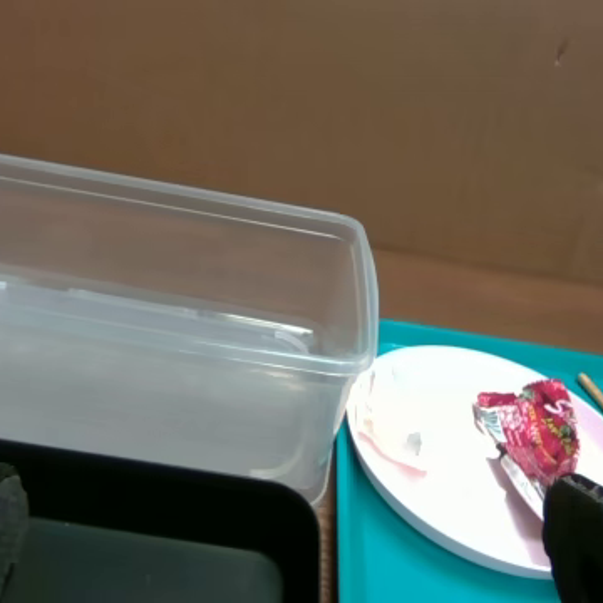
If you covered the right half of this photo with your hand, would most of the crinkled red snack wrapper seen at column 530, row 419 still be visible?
No
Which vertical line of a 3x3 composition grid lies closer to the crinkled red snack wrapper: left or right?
Right
